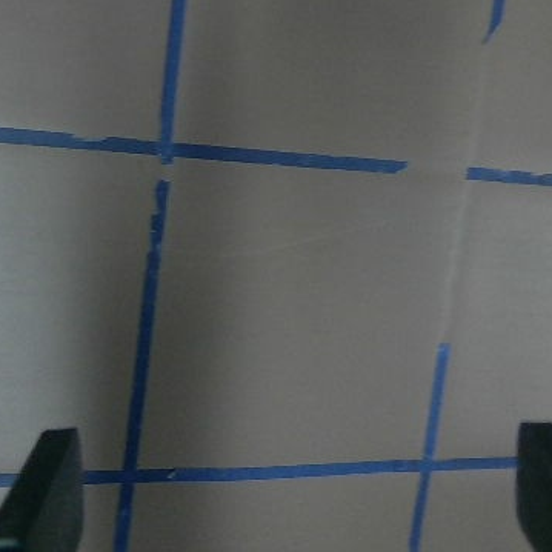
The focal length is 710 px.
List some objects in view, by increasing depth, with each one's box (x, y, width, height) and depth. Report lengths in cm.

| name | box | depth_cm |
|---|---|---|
| blue tape | [174, 143, 235, 31] | 49.9 |
| blue tape | [85, 471, 46, 15] | 51.0 |
| blue tape | [137, 460, 284, 23] | 56.9 |
| blue tape | [409, 343, 40, 209] | 57.0 |
| blue tape | [432, 457, 85, 15] | 59.2 |

